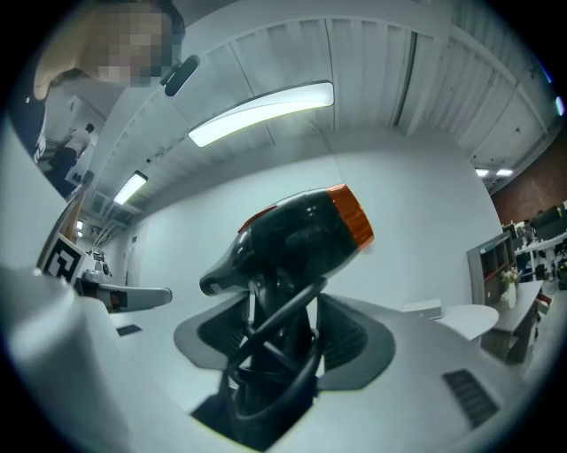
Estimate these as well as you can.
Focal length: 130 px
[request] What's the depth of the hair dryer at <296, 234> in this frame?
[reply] approximately 0.095 metres
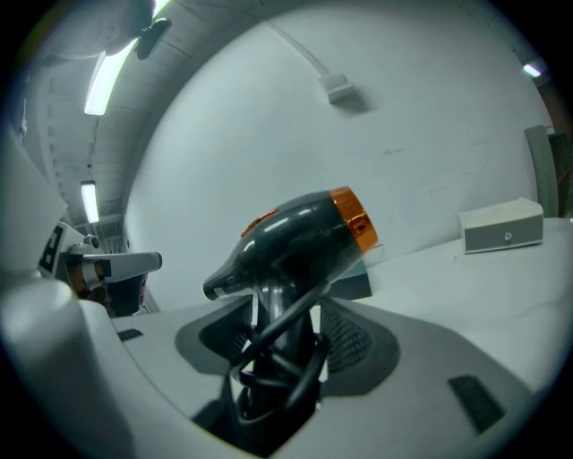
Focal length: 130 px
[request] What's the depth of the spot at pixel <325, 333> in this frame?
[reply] approximately 0.094 metres
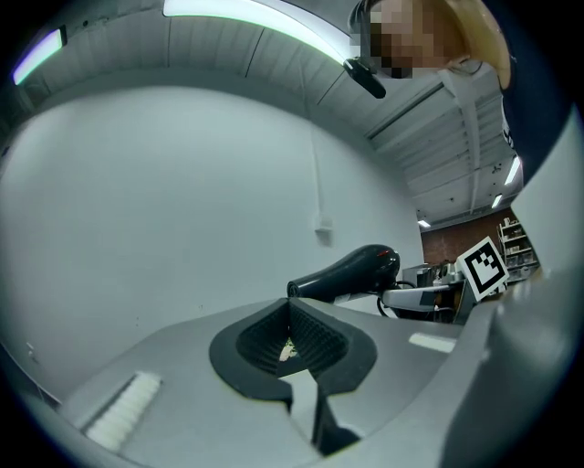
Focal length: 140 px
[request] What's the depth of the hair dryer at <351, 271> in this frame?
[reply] approximately 0.185 metres
